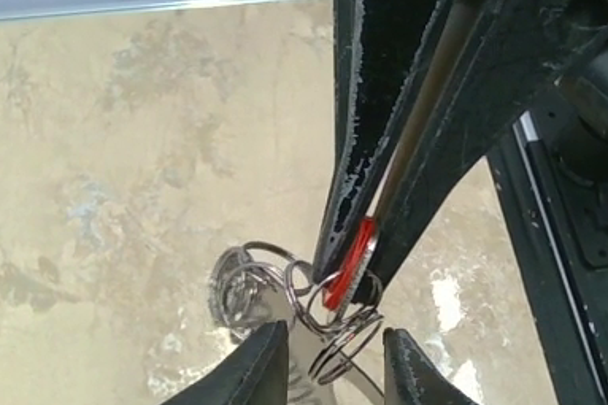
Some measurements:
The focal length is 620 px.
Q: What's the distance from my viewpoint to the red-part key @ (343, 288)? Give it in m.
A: Roughly 0.13 m
